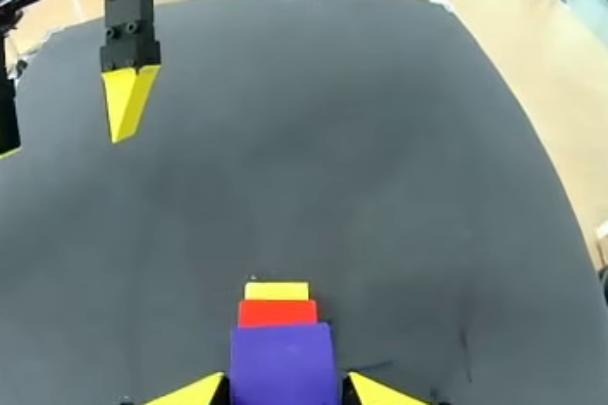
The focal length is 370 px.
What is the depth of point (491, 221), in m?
0.297
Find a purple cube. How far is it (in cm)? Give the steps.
Position in the image: (285, 386)
Edge pixels: (229, 379), (336, 372)
Size in pixels = sqrt((336 - 229)^2 + (379 - 372)^2) = 107 px
Real size ≈ 2.9 cm
Depth = focal length * real size / size in pixels = 370 * 2.9 / 107 = 10.0 cm
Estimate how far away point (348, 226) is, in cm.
28.9
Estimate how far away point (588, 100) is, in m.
1.651
